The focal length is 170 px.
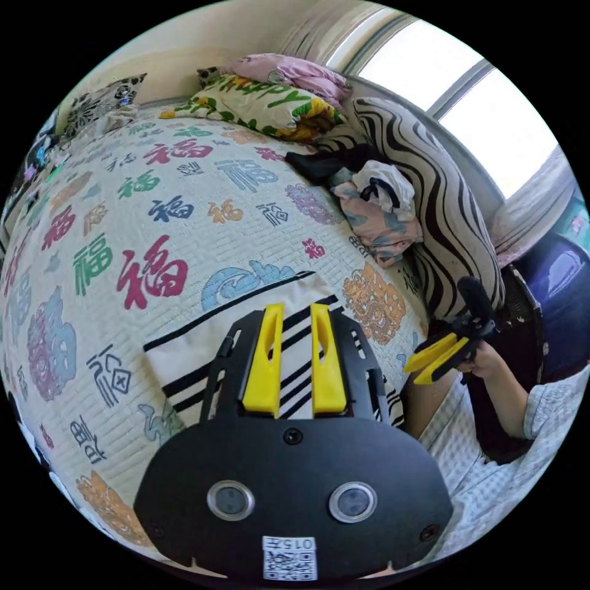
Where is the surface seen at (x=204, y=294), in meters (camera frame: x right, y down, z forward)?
(-0.136, -0.010, 0.229)

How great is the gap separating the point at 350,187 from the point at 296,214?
0.24 m

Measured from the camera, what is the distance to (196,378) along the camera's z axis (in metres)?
0.18

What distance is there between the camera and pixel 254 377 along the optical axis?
7.2cm

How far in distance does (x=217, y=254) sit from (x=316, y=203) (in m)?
0.33

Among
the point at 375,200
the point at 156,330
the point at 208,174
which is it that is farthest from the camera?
the point at 375,200

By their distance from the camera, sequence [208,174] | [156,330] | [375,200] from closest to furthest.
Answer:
[156,330] < [208,174] < [375,200]

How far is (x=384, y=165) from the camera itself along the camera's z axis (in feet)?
1.30

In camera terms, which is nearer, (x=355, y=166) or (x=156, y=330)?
(x=156, y=330)

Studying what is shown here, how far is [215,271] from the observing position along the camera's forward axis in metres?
0.25

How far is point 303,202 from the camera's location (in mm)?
419

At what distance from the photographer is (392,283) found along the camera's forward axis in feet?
1.48

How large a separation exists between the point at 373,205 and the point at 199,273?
0.49 m

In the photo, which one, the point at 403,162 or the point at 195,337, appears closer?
the point at 195,337

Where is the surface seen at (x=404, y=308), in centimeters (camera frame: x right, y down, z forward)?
(29.6, 2.1, 42.8)

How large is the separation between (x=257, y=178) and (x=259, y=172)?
0.04 meters

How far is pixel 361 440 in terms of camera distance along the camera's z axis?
0.140ft

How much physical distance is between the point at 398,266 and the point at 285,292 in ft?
1.40

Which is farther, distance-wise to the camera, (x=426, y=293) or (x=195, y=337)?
(x=426, y=293)

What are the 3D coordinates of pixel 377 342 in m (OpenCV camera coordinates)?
(0.163, 0.086, 0.332)

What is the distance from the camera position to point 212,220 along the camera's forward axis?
28.0 cm

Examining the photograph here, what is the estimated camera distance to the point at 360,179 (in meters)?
0.43

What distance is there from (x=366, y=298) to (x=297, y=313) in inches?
7.17
